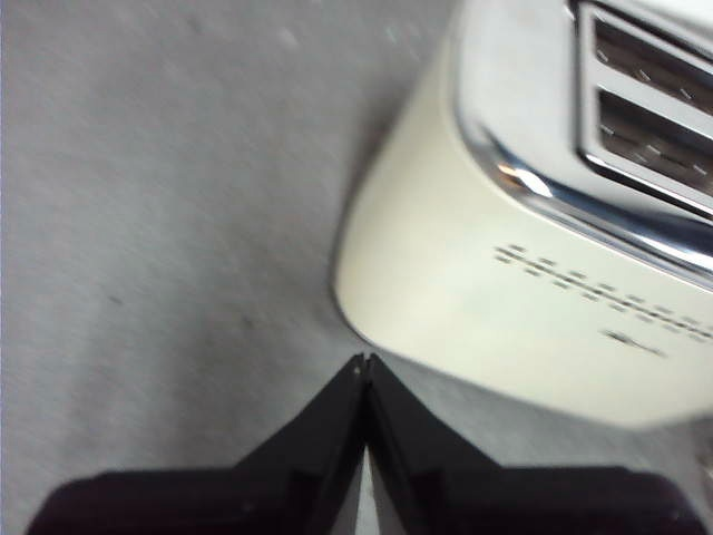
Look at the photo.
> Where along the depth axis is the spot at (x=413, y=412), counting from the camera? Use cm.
Somewhere near 9.7 cm.
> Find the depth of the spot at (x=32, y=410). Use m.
Estimated at 0.248 m.
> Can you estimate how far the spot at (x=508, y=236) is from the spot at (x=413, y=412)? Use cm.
About 10.7 cm apart.
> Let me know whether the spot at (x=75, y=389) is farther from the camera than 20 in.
No.
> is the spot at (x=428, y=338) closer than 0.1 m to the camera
No.
